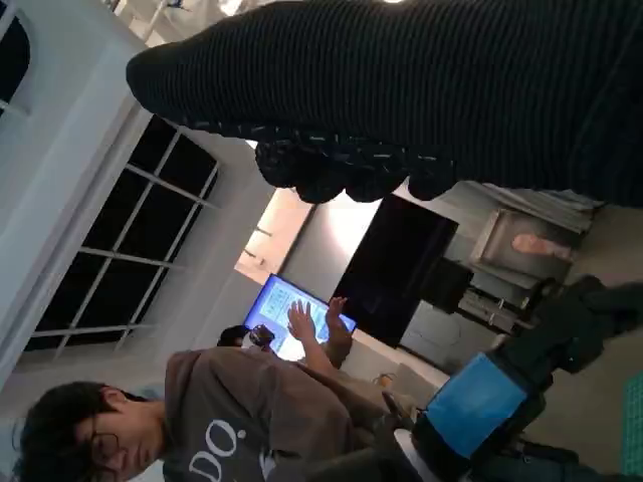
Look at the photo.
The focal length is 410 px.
I'd like the distance from the camera to the spot at (95, 413).
(A) 1.26 metres
(B) 0.70 metres
Answer: B
Looking from the camera, how much further away is the spot at (195, 446) than the spot at (393, 73)?
(A) 1.23 metres
(B) 0.35 metres
(C) 2.30 metres
(D) 0.66 metres
Answer: D
Looking at this photo, would you say the seated person at (231, 412) is nearer to the camera than the spot at (300, 46)?
(A) Yes
(B) No
Answer: B
Can you tell how far the spot at (237, 398) is from the camera?
(A) 0.43 metres
(B) 0.71 metres
Answer: B
What distance is the spot at (162, 432) from the camera at?
(A) 0.46 metres
(B) 0.76 metres
Answer: B
Roughly how far is the seated person at (231, 412) from the spot at (124, 427) in the actual scene?
(A) 0.19 metres
(B) 0.14 metres
Answer: A
The spot at (124, 427) — depth?
(A) 1.33 metres
(B) 0.71 metres
Answer: B
